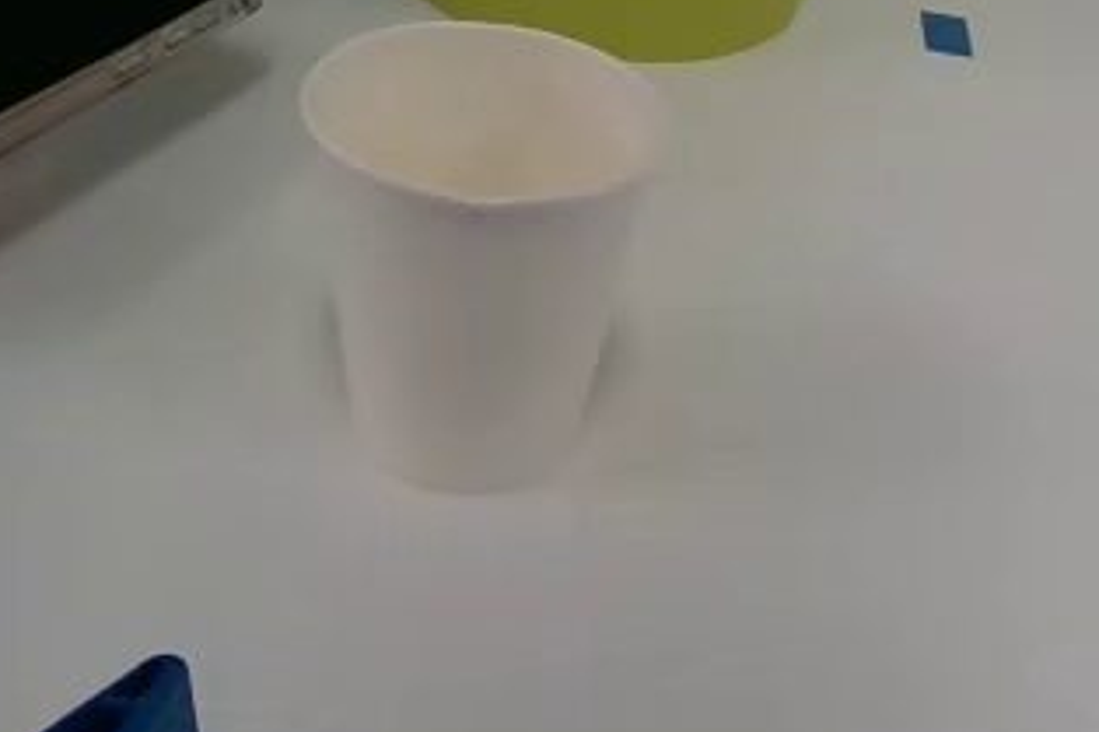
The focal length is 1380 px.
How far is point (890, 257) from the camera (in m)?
0.405
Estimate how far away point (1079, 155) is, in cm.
47.7
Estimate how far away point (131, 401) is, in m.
0.305
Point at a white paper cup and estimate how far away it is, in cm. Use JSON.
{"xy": [481, 229], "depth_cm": 24.7}
